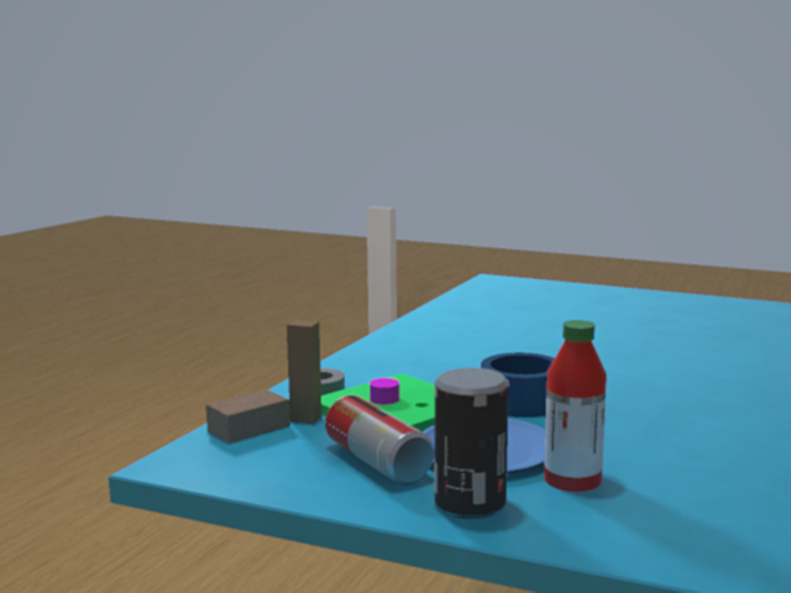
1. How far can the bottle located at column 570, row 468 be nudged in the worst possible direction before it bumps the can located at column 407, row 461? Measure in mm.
107
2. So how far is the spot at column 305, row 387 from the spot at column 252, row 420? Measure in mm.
69
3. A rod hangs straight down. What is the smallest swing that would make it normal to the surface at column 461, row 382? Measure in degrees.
1
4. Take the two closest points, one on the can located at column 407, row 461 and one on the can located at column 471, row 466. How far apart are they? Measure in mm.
30
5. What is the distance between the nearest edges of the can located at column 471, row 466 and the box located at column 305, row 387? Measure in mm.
229
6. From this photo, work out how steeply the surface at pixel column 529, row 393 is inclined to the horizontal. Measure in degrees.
90
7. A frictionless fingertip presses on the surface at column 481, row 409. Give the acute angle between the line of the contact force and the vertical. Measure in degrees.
90
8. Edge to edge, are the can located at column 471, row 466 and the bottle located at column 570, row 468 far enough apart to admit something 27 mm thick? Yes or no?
Yes.
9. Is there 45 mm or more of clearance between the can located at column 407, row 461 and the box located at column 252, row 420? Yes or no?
Yes.
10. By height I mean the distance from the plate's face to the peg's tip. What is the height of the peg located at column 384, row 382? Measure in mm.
21
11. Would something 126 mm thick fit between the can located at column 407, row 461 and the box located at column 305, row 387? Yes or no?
No.
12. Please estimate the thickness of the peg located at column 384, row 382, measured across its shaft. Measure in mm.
35
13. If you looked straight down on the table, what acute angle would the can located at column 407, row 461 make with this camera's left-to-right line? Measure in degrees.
59
